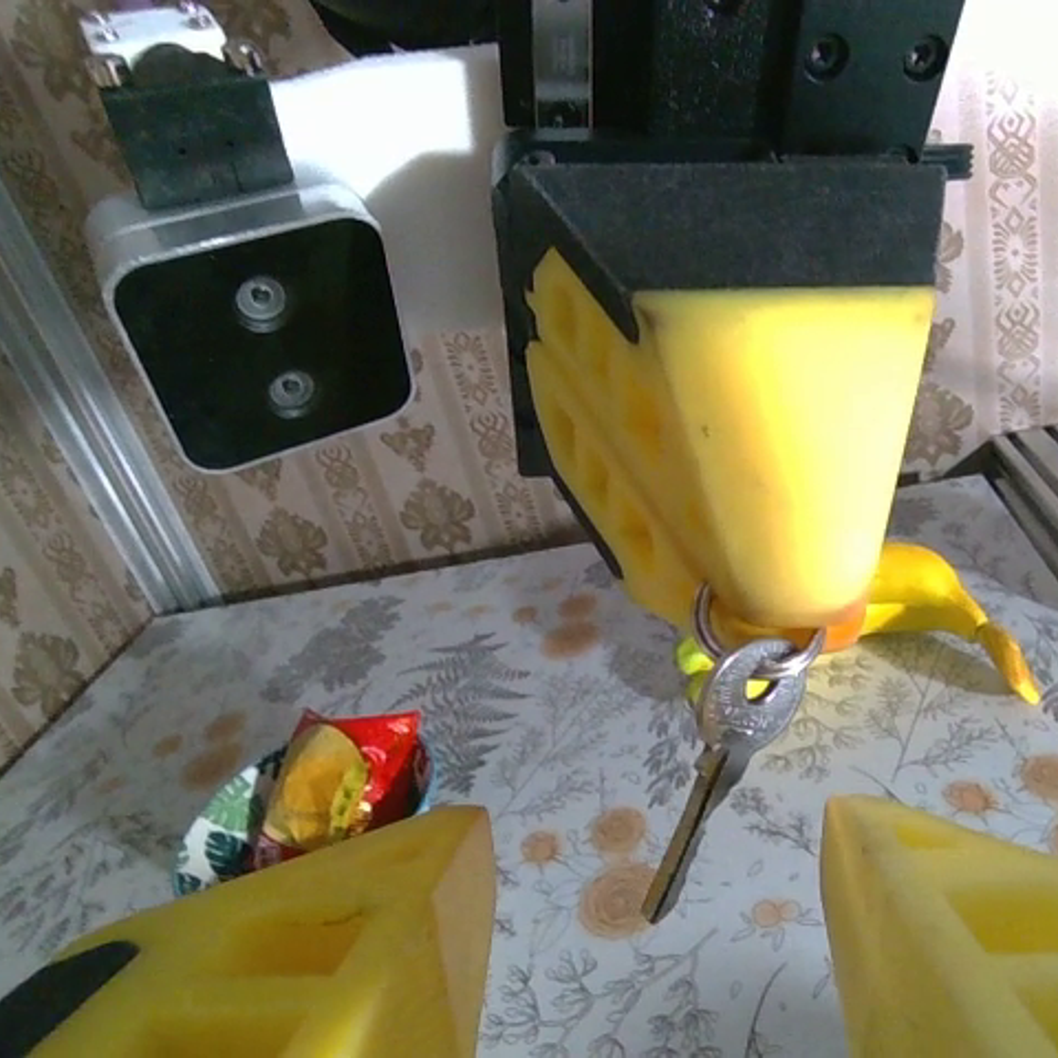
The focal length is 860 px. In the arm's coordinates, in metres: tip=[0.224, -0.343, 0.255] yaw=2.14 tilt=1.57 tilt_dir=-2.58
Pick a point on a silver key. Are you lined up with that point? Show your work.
Silver key: pixel (737, 726)
Spot straight below the gripper: below the picture
Error right in the picture ≈ 0.012 m
Error up in the picture ≈ 0.007 m
Picture right, in the arm's axes = (cos(yaw), sin(yaw)) = (cos(2.14), sin(2.14)) = (-0.539, 0.842)
Picture up, in the arm's axes = (-sin(yaw), cos(yaw)) = (-0.842, -0.539)
Move = error right · picture right + error up · picture up = 0.012 · (-0.539, 0.842) + 0.007 · (-0.842, -0.539) = (-0.012, 0.006) m
Goal = tip + move = (0.224, -0.343) + (-0.012, 0.006) = (0.212, -0.337) m
Distance to move = √((-0.012)² + 0.006²) = 0.013 m
Lined up (within 0.02 m)? 0.013 < 0.02, so yes
